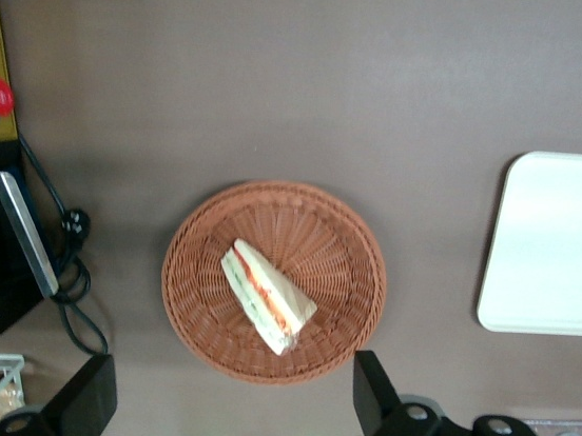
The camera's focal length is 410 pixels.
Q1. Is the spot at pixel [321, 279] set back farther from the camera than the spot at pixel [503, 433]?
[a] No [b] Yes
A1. b

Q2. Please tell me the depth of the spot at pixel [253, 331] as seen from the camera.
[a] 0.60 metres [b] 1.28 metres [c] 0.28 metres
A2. a

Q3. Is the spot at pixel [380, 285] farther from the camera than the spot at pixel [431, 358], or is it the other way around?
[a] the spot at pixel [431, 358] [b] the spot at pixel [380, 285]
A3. a

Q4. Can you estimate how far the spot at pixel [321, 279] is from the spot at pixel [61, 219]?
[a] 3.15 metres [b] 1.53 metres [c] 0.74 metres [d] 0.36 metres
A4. d

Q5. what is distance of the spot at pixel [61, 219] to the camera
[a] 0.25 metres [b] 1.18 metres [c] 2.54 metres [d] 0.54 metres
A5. d

